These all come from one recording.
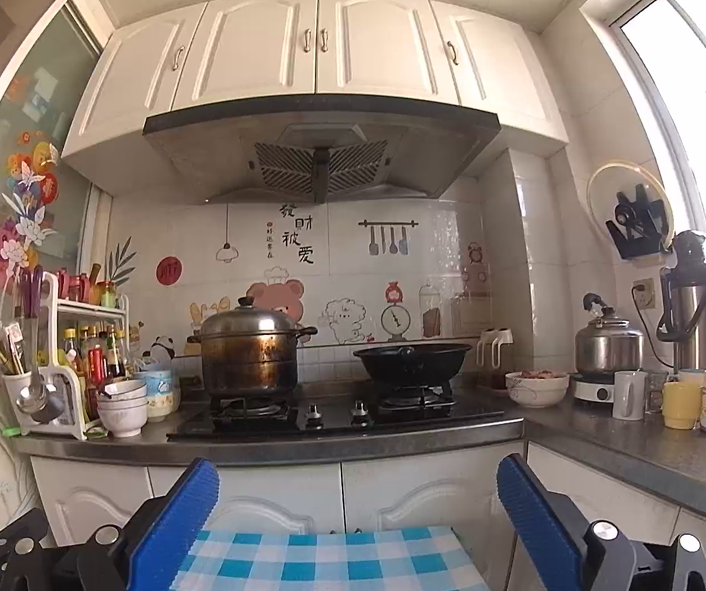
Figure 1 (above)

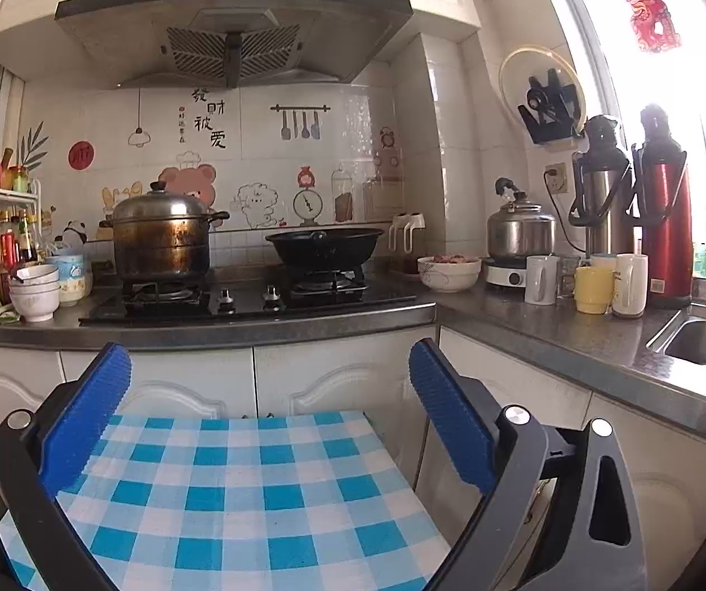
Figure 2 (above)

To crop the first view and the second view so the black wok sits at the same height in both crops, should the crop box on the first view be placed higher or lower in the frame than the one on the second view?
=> lower
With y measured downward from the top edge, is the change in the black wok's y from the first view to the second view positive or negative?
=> negative
